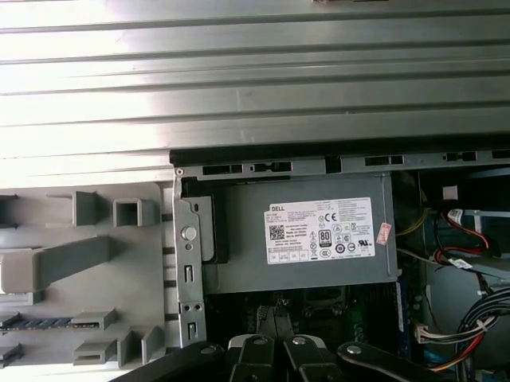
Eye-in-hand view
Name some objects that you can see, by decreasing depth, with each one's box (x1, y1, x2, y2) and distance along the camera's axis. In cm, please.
1. multicolored wire bundle: [398, 212, 510, 382], 31.7 cm
2. gray power supply unit: [203, 173, 397, 294], 22.5 cm

